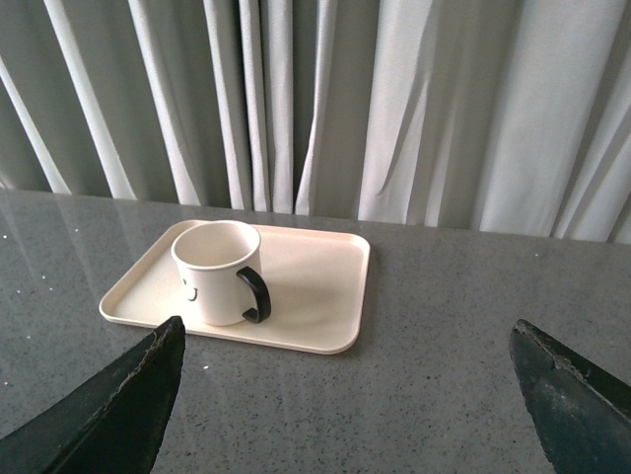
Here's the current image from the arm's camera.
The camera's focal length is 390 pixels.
Relative to my fingers, the mug at <215, 254> is on my left.
The axial distance from the jaws to the tray at <314, 269> is 363 millimeters.
Measured along the approach axis, the fingertips are short of the mug at <215, 254> by 323 millimeters.
With respect to the gripper tips, the lateral displacement of the tray at <314, 269> is 12 millimeters to the left.
